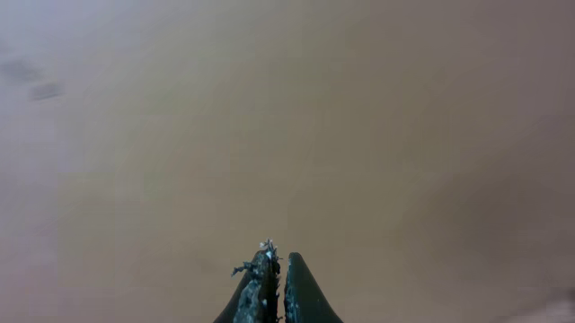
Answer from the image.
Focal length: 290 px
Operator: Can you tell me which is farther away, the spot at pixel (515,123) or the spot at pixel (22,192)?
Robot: The spot at pixel (22,192)
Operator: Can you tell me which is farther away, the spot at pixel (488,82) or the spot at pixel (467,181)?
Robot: The spot at pixel (467,181)
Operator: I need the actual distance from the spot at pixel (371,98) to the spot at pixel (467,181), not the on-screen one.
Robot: 12.3 cm
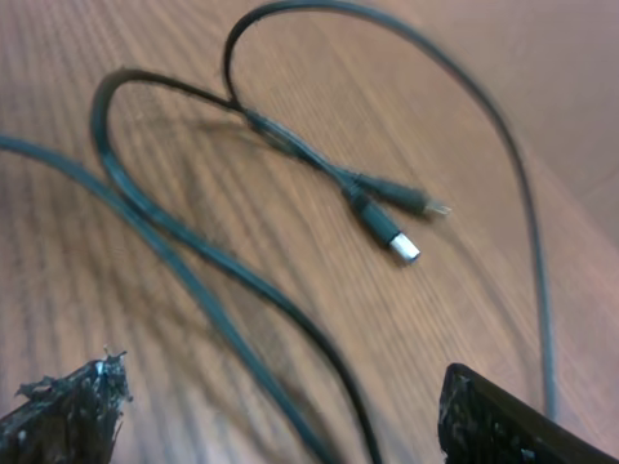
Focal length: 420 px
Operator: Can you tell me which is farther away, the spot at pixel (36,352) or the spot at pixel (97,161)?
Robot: The spot at pixel (97,161)
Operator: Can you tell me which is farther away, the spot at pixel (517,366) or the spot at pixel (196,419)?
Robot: The spot at pixel (517,366)
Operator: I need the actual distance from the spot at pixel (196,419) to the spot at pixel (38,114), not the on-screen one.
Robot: 13.5 cm
